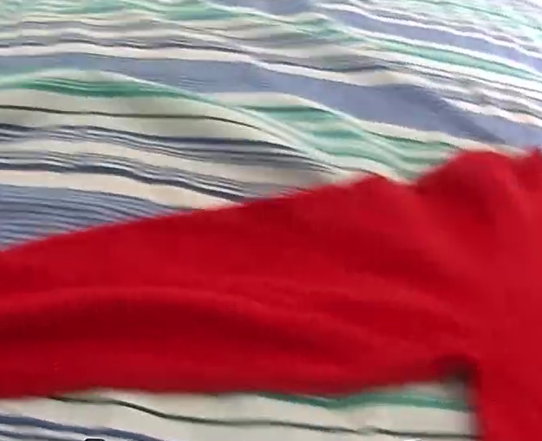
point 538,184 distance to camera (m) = 0.36
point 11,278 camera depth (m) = 0.22
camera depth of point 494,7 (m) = 0.73
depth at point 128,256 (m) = 0.24
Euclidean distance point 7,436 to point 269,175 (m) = 0.21
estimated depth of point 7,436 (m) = 0.17
